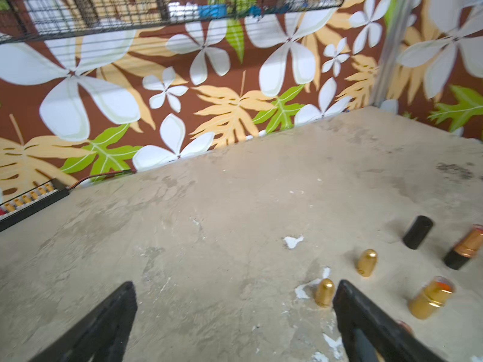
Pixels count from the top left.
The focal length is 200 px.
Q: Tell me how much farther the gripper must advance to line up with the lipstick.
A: Close to 5.0 inches.
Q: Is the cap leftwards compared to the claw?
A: no
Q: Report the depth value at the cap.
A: It's 11.2 inches away.
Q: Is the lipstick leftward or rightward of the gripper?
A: Right, as far as I can tell.
